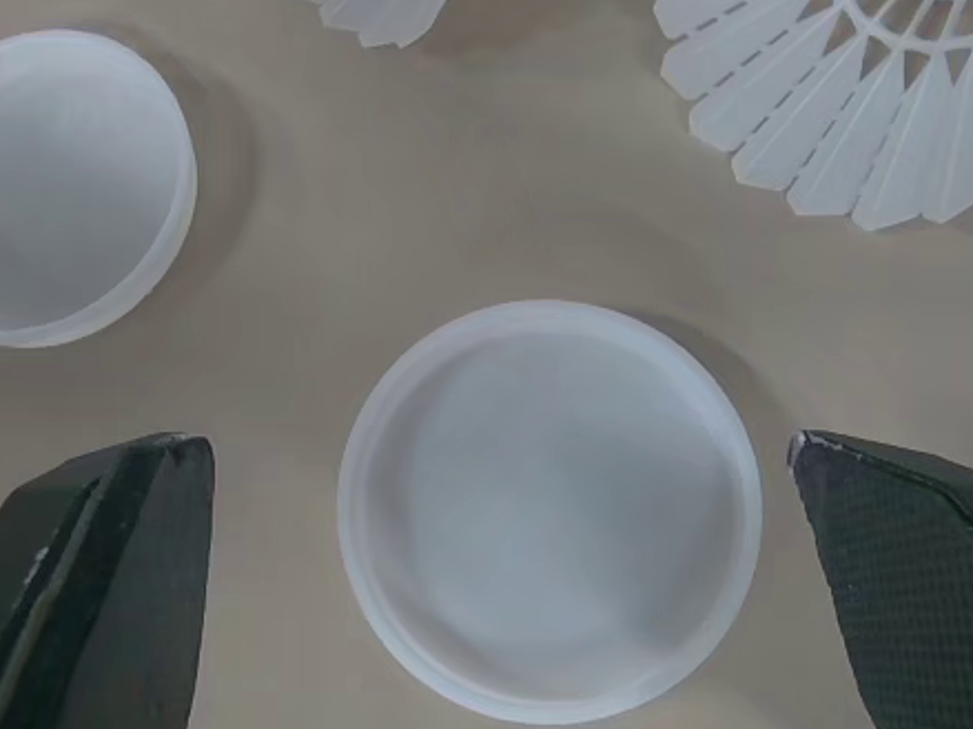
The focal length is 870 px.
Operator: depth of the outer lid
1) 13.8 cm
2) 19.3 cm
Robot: 1)
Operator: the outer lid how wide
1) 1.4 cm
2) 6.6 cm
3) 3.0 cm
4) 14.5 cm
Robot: 2)
